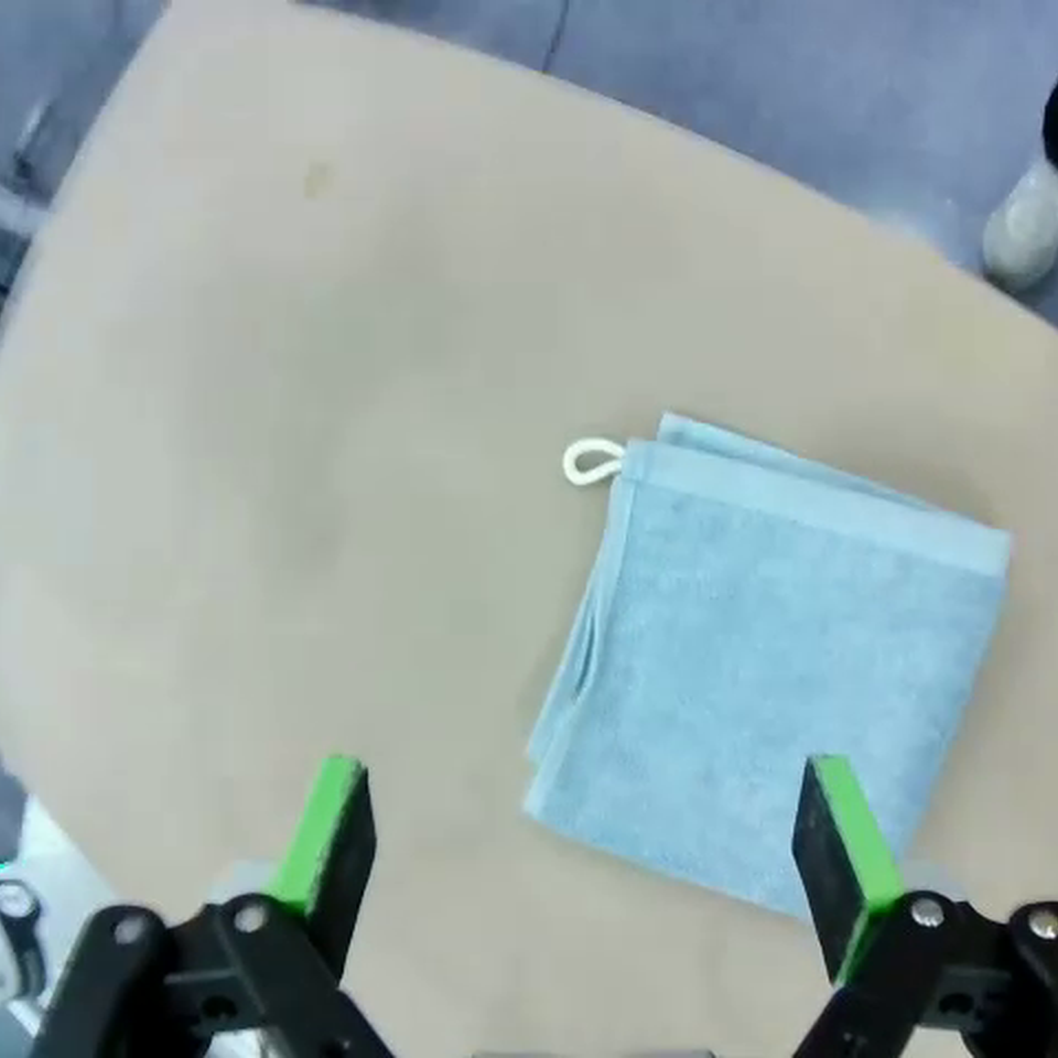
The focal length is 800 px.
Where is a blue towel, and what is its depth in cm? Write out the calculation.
Pixel: (785, 611)
Opposite edges: (579, 611), (949, 741)
Apparent span = √((949 − 579)² + (741 − 611)²) = 392 px
True span ≈ 17.7 cm
Distance from the camera = focal length × true span ÷ apparent span = 800 × 17.7 ÷ 392 = 36.1 cm
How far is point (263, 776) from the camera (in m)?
0.42
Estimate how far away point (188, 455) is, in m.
0.44
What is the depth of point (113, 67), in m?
1.60
